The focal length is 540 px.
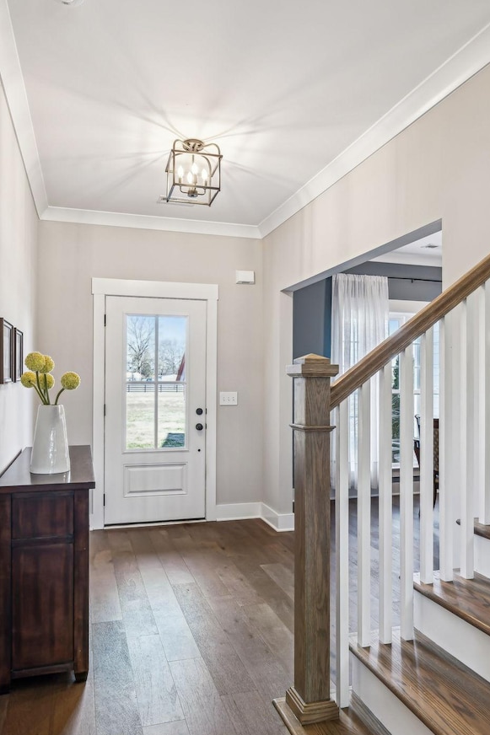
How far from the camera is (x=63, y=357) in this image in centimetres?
444

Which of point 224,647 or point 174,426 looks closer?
point 224,647

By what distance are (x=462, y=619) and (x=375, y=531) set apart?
2897mm

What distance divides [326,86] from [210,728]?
2.82m

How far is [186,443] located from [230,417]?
467mm

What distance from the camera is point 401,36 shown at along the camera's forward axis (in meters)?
2.25

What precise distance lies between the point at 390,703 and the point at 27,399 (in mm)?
3010

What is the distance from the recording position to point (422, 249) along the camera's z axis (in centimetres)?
564

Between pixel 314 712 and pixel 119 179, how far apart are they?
340cm

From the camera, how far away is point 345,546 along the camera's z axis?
177cm

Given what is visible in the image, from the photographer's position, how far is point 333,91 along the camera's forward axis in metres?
2.67

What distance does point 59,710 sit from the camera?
2080mm

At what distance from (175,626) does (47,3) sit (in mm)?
2854

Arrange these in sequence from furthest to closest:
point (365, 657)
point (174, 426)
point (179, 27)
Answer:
point (174, 426)
point (179, 27)
point (365, 657)

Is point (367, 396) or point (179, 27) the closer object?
point (367, 396)

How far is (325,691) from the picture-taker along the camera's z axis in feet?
5.68

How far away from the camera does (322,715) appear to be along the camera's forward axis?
67.0 inches

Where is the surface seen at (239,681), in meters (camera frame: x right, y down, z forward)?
(-0.03, 1.35, 2.29)

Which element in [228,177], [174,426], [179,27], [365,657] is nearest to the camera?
[365,657]

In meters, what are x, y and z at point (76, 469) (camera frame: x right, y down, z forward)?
(-0.84, 0.51, 2.66)

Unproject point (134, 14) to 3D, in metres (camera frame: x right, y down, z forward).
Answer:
(-0.43, -1.38, 2.12)

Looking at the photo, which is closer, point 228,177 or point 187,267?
point 228,177

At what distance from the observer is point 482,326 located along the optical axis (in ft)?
6.63
